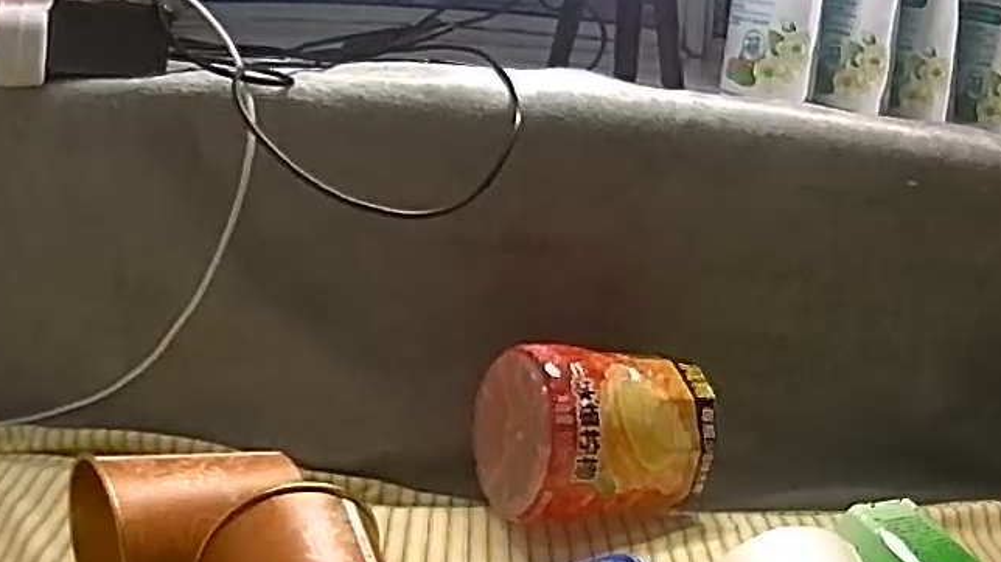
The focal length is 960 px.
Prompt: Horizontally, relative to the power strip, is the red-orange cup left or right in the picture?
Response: right

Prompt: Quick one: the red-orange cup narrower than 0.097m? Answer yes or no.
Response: yes

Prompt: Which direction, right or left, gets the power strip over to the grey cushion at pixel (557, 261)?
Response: right

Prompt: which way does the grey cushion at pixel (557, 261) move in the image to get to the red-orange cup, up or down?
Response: down

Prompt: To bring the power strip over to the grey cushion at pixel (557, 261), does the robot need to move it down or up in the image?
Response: down

